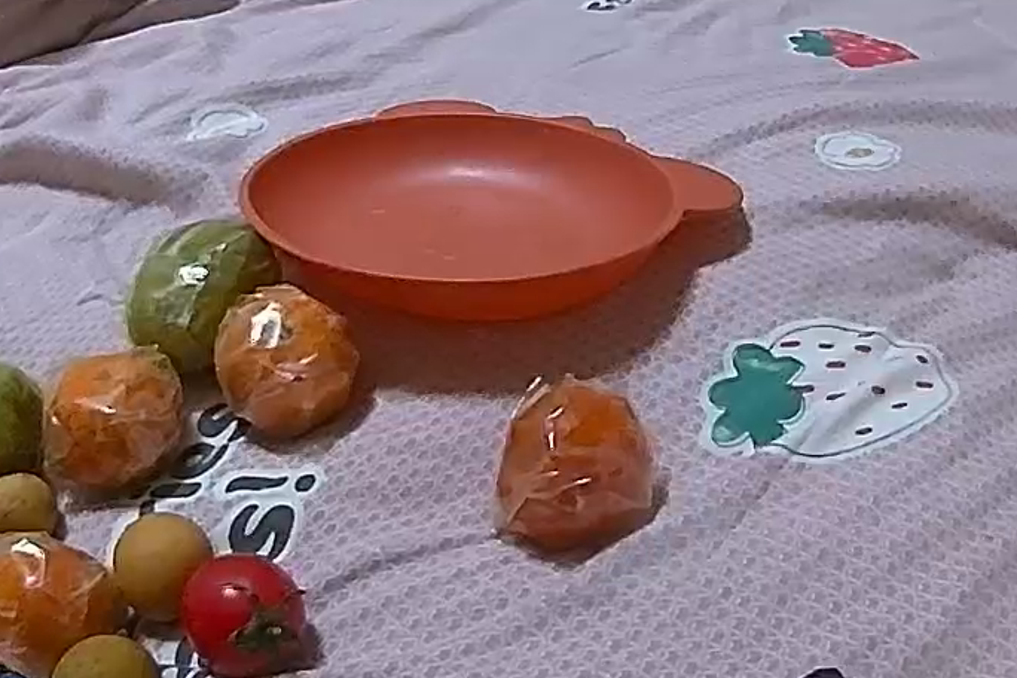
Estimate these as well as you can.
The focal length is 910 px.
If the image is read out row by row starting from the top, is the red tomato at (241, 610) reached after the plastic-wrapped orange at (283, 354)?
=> yes
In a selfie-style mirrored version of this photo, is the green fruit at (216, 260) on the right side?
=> yes
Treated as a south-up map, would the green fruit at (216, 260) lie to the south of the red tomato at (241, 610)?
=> yes
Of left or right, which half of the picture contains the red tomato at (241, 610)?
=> left
